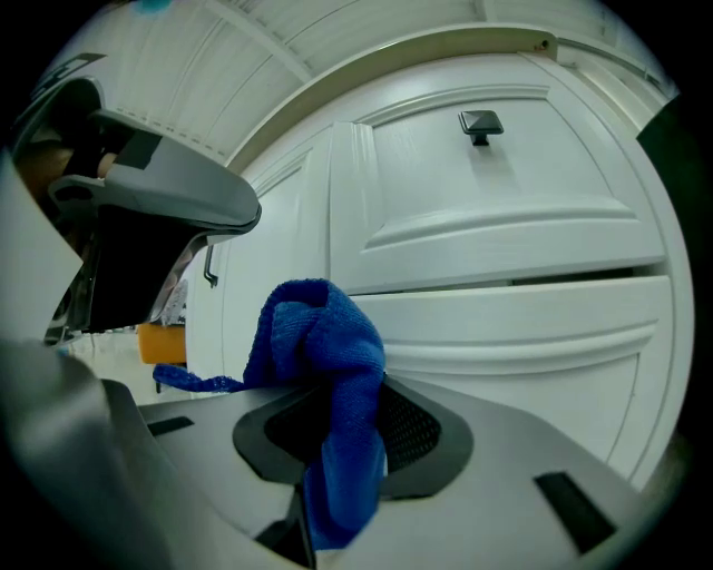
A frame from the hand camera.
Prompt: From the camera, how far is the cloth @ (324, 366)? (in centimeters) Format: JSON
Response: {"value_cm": 8.3}

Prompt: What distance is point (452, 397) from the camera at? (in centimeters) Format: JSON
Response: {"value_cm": 6.1}

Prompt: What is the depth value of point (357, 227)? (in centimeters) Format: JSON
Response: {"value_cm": 12.6}

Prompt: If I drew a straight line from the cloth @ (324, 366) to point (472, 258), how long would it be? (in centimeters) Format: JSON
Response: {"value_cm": 10.2}

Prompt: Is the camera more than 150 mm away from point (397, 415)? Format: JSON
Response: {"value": false}

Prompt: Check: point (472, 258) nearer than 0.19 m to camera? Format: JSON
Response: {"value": true}

